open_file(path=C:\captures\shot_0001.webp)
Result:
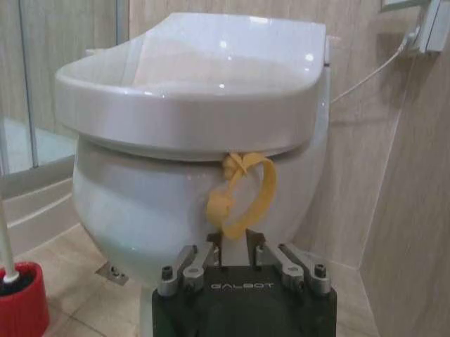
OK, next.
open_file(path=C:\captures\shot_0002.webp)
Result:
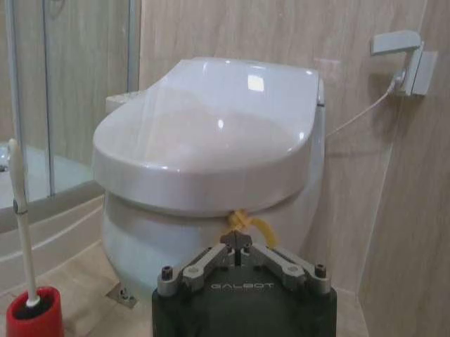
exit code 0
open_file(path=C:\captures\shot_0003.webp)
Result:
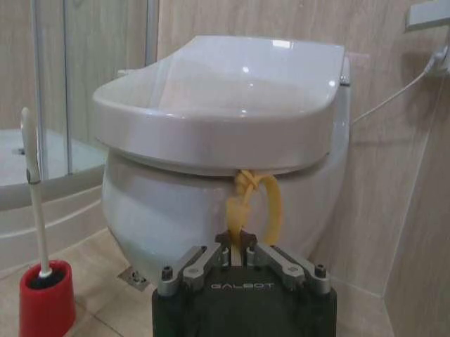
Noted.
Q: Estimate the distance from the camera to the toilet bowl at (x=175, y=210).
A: approximately 0.233 m
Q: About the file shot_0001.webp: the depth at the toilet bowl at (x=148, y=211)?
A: approximately 0.216 m
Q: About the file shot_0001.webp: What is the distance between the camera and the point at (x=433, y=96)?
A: approximately 0.595 m
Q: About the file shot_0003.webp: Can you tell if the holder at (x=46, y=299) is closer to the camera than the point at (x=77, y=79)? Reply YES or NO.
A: YES
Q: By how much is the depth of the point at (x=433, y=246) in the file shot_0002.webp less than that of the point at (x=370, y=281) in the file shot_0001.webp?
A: 0.215 m
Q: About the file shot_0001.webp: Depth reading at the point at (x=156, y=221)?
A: approximately 0.217 m
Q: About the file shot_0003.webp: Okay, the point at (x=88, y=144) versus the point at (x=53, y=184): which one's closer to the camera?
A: the point at (x=53, y=184)
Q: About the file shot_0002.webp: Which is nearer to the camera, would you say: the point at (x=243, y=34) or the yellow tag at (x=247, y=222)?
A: the yellow tag at (x=247, y=222)
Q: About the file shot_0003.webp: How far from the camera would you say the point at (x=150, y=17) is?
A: approximately 0.983 m
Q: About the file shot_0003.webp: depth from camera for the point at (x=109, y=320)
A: approximately 0.504 m
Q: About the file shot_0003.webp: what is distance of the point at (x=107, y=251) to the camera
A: approximately 0.707 m
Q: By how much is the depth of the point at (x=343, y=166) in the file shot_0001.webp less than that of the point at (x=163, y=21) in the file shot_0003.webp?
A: 0.202 m
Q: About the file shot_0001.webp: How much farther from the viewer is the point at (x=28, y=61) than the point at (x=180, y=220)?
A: approximately 0.453 m
